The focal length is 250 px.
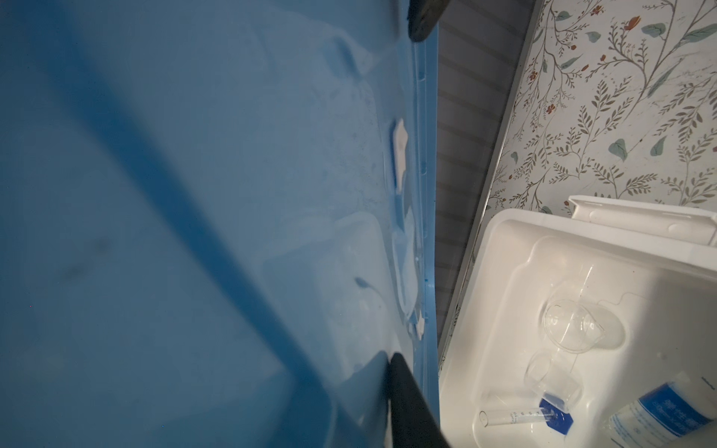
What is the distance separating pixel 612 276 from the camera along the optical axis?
1.069 ft

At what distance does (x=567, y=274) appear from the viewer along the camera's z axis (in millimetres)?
348

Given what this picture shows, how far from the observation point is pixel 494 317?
1.116 feet

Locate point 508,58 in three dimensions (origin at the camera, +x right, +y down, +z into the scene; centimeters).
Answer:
(33.0, -34.3, 55.6)

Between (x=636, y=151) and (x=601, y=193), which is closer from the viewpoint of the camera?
(x=636, y=151)

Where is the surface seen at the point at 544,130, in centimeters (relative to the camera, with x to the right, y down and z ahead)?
(33.6, -15.8, 45.4)

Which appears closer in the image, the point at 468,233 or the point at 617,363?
the point at 617,363

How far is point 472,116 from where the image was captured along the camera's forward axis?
1.831ft

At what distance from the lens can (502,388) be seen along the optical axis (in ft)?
1.188

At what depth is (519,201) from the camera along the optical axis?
0.478m

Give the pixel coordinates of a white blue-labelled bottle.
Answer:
(660, 415)

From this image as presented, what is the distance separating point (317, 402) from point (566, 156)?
1.673ft

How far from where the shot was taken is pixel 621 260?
319 millimetres

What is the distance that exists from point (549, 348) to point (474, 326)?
0.443 feet

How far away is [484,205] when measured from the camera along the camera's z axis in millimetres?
565

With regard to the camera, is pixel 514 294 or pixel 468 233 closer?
pixel 514 294

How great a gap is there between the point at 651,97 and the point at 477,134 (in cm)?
27.2

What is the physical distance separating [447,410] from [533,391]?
0.453ft
